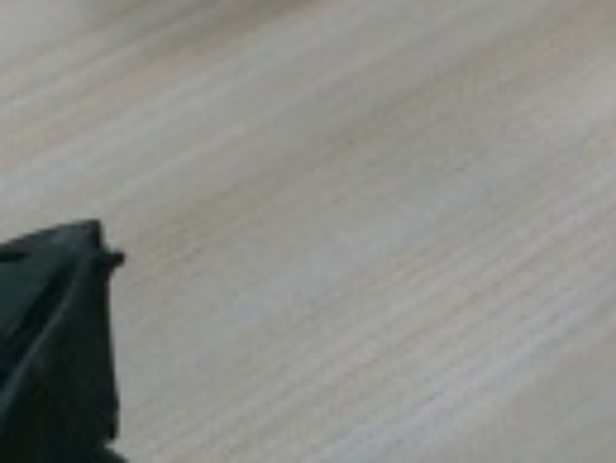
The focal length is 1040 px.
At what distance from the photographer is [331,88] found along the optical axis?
0.18 m

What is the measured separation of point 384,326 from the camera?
0.15 metres

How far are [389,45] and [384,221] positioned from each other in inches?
1.45

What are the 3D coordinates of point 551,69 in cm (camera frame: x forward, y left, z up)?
(17.8, -4.3, 2.8)

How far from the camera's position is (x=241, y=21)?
0.610 ft

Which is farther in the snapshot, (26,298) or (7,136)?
(7,136)

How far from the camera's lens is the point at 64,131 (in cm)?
17.4

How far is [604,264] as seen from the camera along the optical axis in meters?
0.16

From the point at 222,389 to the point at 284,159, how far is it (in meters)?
0.04

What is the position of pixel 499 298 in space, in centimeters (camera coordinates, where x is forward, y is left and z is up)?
(15.5, -2.9, -1.0)

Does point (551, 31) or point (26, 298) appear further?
point (551, 31)

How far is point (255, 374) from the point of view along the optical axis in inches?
5.89

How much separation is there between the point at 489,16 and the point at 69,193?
3.14 inches

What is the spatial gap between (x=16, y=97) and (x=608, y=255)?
10.1 cm

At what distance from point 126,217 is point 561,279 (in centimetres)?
6.8

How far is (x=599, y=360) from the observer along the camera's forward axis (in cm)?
14.9

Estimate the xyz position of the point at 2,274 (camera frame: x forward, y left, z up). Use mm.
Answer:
(90, 26, -4)

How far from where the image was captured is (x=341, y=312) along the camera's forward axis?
0.15m

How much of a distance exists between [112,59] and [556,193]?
0.08 metres

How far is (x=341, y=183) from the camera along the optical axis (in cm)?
16.7

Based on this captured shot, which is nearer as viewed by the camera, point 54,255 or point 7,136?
point 54,255
